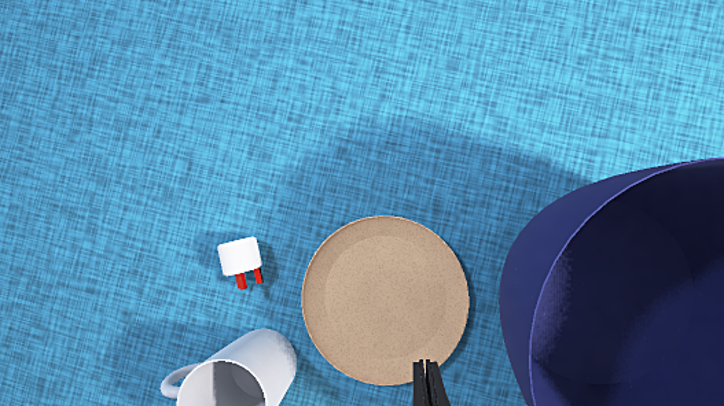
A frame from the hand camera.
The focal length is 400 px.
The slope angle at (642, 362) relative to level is 0°.
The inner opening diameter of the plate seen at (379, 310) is 7.0 inches.
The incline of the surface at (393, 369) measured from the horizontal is 24°.
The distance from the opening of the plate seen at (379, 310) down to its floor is 0.5 inches.
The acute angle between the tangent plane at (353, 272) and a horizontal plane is 0°.
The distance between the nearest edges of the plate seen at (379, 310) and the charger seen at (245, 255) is 1.8 inches.
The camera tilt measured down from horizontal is 82°.
